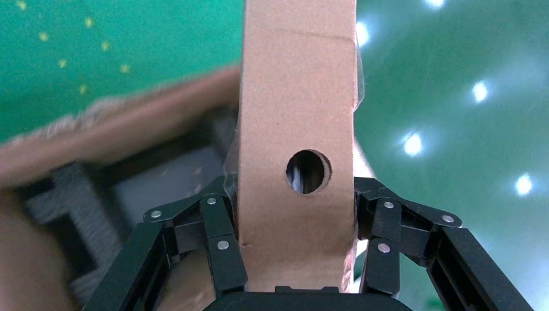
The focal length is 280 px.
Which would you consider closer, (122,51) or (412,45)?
(122,51)

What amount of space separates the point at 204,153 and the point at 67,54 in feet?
0.957

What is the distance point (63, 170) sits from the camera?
42.8 centimetres

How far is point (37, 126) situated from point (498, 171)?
1.093m

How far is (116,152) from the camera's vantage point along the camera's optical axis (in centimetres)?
48.3

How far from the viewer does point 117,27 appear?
1.687 ft

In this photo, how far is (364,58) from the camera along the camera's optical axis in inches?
27.54

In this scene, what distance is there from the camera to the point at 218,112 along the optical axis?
50.3 cm

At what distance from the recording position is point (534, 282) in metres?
0.813

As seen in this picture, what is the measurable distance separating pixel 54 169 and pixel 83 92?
0.151 meters

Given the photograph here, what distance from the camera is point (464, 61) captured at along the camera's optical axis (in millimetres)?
791

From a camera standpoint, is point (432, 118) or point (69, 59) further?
point (432, 118)

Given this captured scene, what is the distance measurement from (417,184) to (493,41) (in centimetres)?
50.7

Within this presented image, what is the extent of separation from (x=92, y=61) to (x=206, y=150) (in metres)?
0.255

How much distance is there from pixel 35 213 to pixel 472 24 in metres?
1.110

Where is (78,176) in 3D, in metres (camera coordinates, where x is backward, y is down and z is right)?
(-0.432, 0.028, -0.305)

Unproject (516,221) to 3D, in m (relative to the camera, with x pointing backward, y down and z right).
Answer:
(-0.810, 0.181, 0.697)

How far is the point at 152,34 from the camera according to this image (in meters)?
0.532

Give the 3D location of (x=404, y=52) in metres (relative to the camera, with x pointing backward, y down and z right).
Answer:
(-0.734, -0.279, 0.335)

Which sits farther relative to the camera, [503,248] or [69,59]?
[503,248]

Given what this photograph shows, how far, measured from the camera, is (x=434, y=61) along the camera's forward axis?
760 mm
